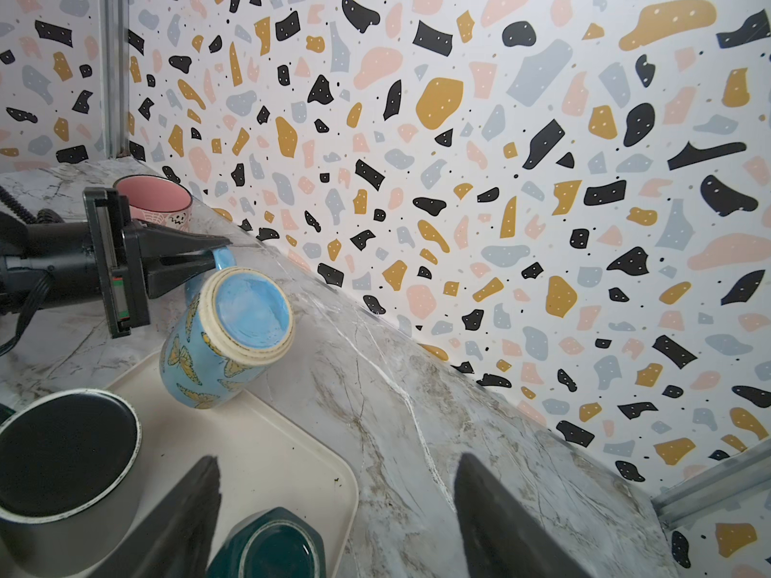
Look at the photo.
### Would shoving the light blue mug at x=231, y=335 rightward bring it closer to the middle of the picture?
yes

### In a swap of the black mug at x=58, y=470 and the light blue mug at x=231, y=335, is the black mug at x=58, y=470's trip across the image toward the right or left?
right

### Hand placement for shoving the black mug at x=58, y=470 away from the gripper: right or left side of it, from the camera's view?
right

